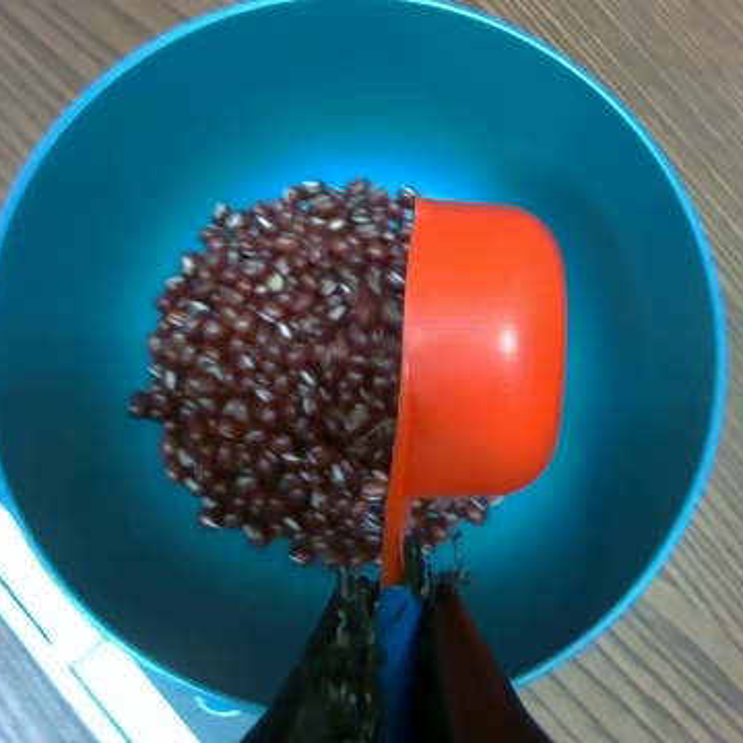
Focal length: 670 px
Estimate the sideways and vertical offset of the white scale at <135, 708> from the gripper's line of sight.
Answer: 0.089m to the left, then 0.114m down
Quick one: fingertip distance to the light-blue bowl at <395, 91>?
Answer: 0.146m
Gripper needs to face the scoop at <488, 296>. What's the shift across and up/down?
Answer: 0.012m to the right, then 0.034m up
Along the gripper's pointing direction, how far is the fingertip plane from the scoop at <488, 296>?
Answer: 0.040m
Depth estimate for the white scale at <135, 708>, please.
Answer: 0.210m
